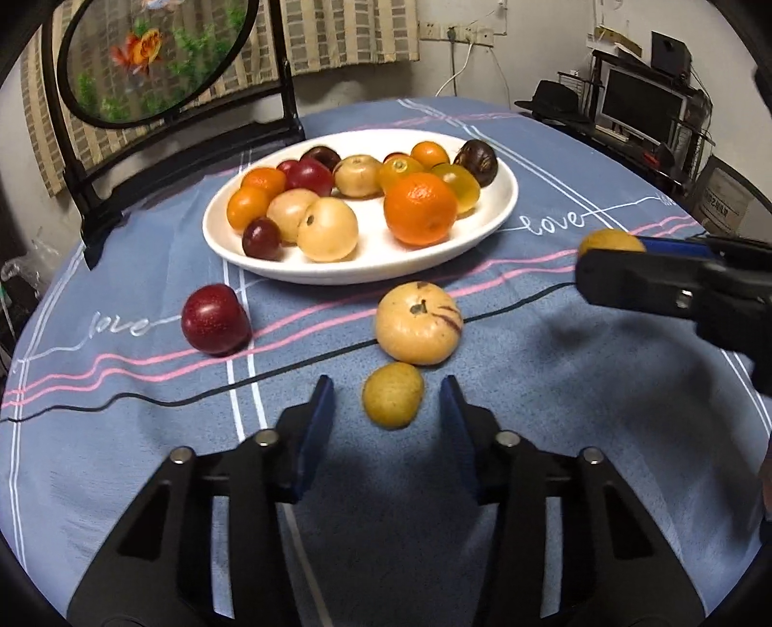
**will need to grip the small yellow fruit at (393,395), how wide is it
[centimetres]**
2.5 cm

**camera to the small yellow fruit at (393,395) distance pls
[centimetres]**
11.3 cm

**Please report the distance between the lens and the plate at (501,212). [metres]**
0.164 m

